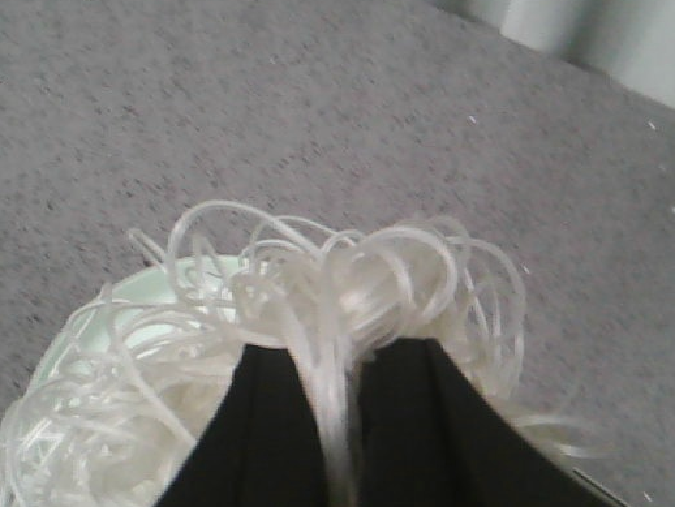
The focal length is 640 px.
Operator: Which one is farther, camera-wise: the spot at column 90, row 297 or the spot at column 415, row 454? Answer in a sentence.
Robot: Between the spot at column 90, row 297 and the spot at column 415, row 454, the one lying at greater depth is the spot at column 90, row 297.
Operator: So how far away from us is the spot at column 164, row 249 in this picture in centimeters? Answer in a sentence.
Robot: The picture puts the spot at column 164, row 249 at a depth of 40.9 centimetres.
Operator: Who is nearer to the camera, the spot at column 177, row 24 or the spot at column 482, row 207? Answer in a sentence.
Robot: Depth-wise, of the spot at column 177, row 24 and the spot at column 482, row 207, the nearer is the spot at column 482, row 207.
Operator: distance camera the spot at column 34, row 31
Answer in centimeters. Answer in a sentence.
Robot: In camera coordinates, the spot at column 34, row 31 has a depth of 52.0 centimetres.
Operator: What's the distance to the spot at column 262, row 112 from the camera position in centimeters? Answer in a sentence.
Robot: The camera depth at the spot at column 262, row 112 is 48.0 centimetres.
